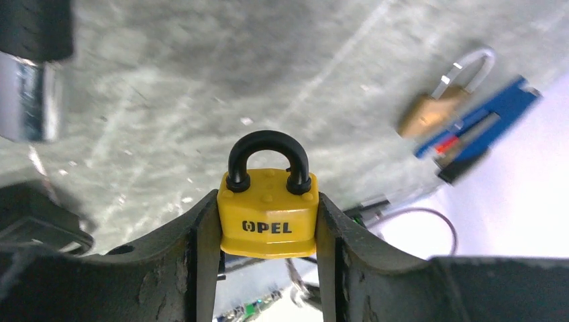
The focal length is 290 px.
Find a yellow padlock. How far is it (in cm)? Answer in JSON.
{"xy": [267, 197], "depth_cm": 12.2}
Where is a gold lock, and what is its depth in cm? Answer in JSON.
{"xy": [431, 113], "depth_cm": 28.5}
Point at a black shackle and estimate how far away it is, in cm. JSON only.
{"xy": [264, 140], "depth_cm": 11.1}
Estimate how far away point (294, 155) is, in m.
0.12
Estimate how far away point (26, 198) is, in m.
0.15
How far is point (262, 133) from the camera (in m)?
0.11
